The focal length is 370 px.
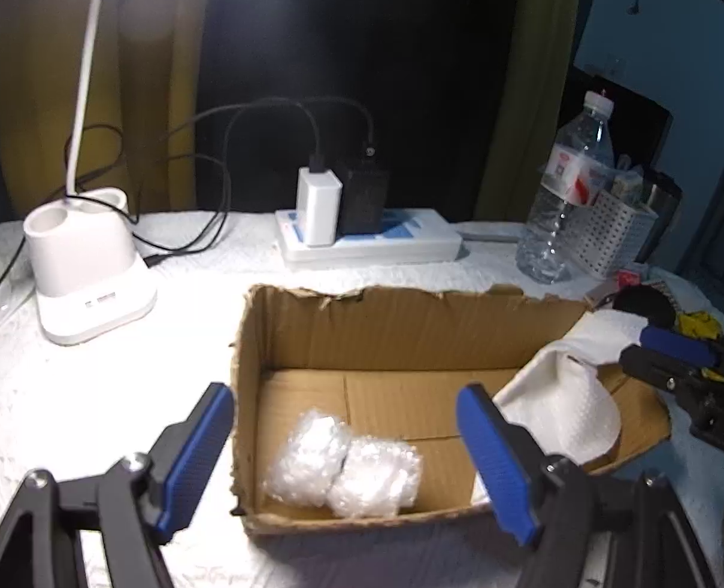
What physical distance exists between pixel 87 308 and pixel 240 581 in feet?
0.71

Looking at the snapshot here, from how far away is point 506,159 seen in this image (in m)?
0.89

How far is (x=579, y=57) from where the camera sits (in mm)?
1238

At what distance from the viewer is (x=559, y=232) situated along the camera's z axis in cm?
35.8

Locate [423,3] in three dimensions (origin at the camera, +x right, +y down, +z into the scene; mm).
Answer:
(142, -618, 595)

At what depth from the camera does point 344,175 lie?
0.31 m

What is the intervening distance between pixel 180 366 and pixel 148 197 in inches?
13.24

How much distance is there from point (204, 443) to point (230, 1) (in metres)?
0.68

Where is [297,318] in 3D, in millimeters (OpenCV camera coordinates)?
(-38, 14, 213)

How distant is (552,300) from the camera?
24.6 cm

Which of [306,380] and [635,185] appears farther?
[635,185]

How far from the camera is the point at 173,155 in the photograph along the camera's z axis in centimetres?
41.6

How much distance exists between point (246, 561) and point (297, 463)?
0.206ft

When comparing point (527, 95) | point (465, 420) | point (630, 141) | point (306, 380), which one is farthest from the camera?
point (630, 141)

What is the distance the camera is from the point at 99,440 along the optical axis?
16.2 cm

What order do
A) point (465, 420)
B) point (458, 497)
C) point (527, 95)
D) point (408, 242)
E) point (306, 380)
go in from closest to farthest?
point (465, 420)
point (458, 497)
point (306, 380)
point (408, 242)
point (527, 95)

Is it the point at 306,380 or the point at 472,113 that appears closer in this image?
the point at 306,380

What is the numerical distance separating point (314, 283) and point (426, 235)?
0.444 ft

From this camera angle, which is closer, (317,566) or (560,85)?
(317,566)

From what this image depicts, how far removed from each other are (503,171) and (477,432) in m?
0.95

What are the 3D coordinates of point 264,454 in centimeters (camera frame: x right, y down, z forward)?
(-5.4, 9.0, 18.6)

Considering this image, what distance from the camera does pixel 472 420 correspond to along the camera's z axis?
103mm

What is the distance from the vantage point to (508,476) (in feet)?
0.25
